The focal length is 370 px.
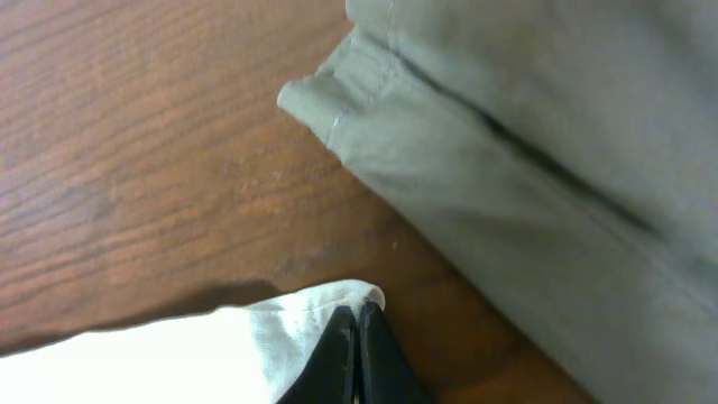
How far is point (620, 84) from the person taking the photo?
0.087 meters

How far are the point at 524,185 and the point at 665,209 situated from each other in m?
0.029

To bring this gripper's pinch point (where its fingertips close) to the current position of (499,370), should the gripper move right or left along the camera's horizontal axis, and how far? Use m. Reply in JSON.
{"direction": "right", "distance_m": 0.035}

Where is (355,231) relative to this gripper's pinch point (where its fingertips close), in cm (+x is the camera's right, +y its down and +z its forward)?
(0.0, -2.6, 1.0)

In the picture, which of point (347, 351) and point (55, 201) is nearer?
point (347, 351)

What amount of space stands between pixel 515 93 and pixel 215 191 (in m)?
0.095

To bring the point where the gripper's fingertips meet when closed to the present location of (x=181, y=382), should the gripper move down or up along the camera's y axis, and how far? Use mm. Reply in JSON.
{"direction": "down", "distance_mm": 20}

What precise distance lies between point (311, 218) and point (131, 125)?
0.085 m

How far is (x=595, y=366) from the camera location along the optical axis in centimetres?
8.2

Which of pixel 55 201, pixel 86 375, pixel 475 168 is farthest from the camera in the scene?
pixel 55 201

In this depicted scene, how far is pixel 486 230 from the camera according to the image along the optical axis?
0.093m

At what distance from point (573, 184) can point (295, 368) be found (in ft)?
0.287

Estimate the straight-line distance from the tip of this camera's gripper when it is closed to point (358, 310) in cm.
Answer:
0.7

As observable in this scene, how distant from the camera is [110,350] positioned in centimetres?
11.7

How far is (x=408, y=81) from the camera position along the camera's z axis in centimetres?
10.7

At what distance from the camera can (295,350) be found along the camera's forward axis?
0.102 m

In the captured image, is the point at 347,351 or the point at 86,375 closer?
the point at 347,351

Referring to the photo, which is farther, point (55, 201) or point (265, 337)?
point (55, 201)

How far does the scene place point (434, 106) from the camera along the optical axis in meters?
0.102

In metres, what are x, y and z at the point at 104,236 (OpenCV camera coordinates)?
(-0.090, 0.013, 0.129)

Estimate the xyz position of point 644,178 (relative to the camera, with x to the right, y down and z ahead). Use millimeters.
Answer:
(65, -5, 81)

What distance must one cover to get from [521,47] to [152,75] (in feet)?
0.432

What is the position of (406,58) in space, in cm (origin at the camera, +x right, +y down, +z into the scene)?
(1.5, -4.2, 10.8)

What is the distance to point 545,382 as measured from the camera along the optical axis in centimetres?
8.5

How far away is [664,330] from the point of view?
0.256ft

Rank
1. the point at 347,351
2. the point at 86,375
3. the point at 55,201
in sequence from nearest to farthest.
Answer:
1. the point at 347,351
2. the point at 86,375
3. the point at 55,201

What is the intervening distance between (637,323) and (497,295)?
2.9 cm
